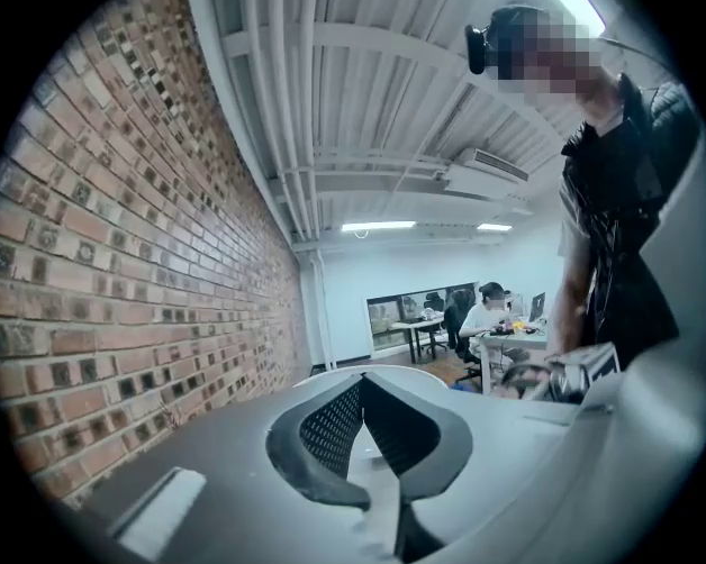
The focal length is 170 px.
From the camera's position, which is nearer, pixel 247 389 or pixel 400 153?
pixel 247 389

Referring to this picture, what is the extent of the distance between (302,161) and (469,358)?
8.809 ft

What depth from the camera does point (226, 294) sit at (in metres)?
0.795

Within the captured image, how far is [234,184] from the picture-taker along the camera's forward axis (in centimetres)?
91.9

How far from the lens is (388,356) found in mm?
3540

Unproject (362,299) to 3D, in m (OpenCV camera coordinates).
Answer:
(0.208, 0.381, 3.669)

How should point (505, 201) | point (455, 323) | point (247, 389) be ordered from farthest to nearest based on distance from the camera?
1. point (505, 201)
2. point (455, 323)
3. point (247, 389)

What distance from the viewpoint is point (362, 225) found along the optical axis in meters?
2.520

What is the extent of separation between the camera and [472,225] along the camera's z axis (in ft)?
11.988

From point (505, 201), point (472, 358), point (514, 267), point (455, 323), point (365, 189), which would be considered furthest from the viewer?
point (514, 267)

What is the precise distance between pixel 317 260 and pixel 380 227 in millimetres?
1440

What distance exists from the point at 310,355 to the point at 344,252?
231.5 cm

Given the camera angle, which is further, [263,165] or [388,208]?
[388,208]

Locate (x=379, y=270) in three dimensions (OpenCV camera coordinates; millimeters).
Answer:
(597, -268, 3800)

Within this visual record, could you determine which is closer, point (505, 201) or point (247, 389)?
point (247, 389)

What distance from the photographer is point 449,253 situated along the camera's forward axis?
4.122m

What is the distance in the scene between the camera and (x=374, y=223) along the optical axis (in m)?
2.510

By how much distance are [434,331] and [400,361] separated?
2.915ft

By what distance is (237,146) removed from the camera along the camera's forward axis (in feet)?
2.944

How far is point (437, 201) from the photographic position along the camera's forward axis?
2.704 meters

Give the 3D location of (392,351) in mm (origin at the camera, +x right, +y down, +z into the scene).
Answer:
(906, 1586, 3652)

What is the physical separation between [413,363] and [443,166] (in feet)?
10.412

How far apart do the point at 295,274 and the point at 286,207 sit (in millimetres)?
1169
